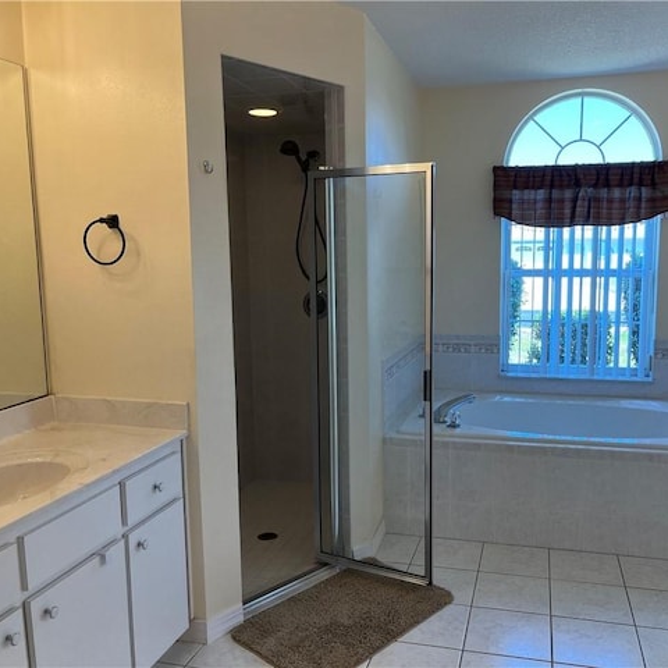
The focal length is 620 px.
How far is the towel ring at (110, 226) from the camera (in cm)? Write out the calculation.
Opposite edges: (107, 214), (107, 267)
True size ≈ 19.4 cm
Apparent size = 267 − 214 = 53 px
Depth = focal length × true size ÷ apparent size = 620 × 19.4 ÷ 53 = 226.9 cm
